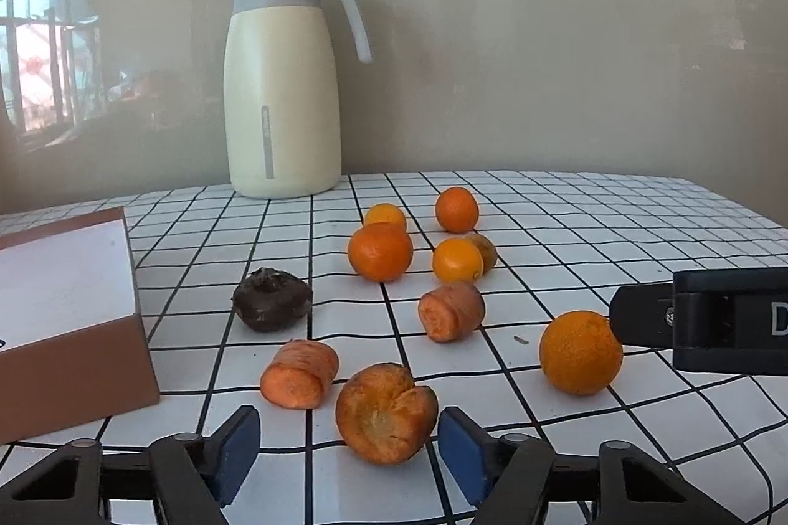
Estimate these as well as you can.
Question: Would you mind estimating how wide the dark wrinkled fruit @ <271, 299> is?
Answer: about 1.5 in

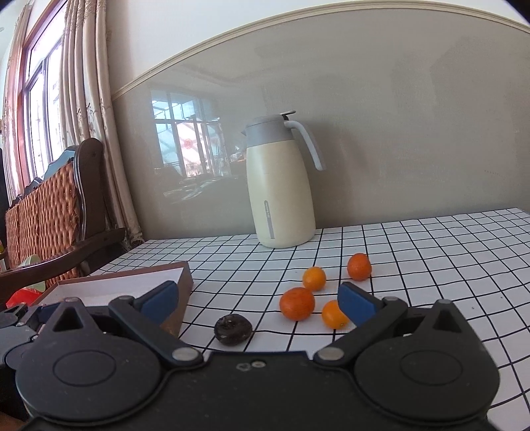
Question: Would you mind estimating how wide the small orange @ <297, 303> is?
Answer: about 1.6 in

